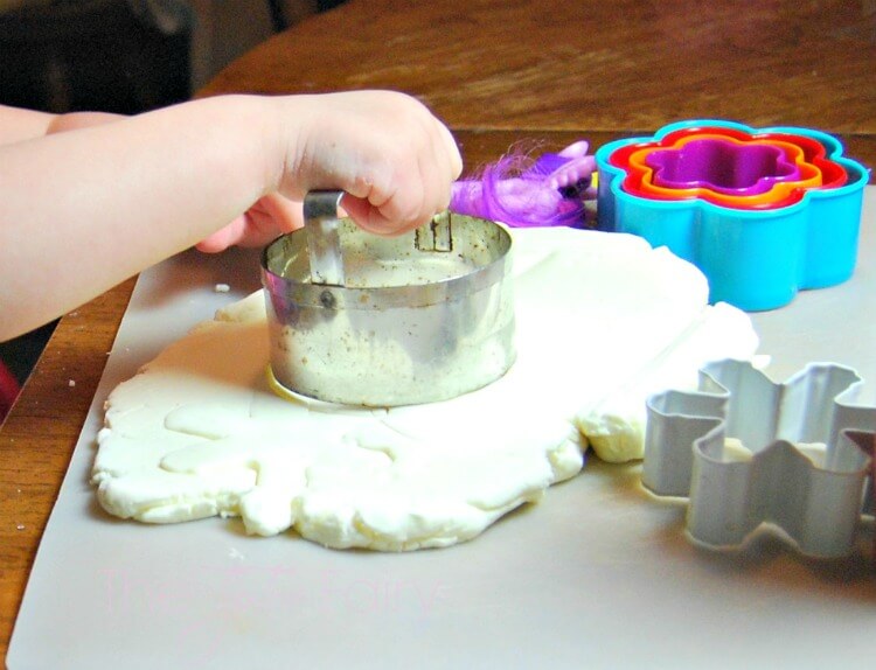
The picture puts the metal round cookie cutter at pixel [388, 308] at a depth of 57 centimeters.
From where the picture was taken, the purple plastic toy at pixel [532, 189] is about 74 centimeters away.
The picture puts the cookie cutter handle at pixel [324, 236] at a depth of 59 centimeters.
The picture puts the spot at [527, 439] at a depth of 57 centimeters.
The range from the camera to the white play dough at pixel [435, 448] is 56 centimeters.
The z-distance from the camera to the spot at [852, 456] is 54 centimeters.
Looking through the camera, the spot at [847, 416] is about 55 centimeters away.
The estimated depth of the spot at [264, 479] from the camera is 55 centimeters.
